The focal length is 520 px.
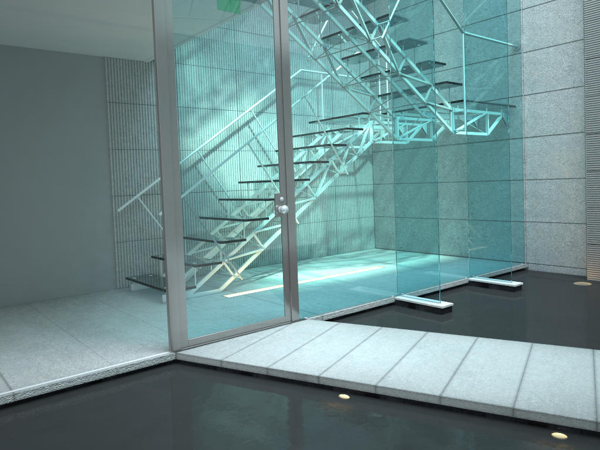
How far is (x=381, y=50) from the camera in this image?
3720mm

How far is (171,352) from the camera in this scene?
8.94 feet

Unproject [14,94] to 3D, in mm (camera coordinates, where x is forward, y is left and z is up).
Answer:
(4017, 2205, 869)

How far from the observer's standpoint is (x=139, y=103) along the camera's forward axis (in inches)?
182

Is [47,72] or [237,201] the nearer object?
[237,201]

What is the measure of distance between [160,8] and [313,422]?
82.9 inches

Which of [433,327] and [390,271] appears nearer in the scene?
[433,327]

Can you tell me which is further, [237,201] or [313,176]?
[313,176]

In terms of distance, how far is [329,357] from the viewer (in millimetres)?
2555

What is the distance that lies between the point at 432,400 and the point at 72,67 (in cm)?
379

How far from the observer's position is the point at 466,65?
4356 millimetres

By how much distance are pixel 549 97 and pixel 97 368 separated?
14.3 feet

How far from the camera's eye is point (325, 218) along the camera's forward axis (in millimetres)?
3401

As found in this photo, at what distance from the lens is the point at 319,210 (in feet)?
11.0

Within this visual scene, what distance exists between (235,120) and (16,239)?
88.9 inches

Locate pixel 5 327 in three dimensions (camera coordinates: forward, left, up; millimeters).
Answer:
(3358, 1904, -781)

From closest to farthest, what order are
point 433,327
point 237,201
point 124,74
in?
point 237,201, point 433,327, point 124,74

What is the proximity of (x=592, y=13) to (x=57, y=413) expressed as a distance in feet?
15.5

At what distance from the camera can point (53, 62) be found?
4.19 meters

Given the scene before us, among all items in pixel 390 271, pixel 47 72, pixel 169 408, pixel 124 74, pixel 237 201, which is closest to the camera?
pixel 169 408

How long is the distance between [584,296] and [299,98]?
259 centimetres

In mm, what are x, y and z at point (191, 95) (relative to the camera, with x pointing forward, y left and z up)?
(2789, 584, 600)

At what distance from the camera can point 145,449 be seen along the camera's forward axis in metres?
1.84
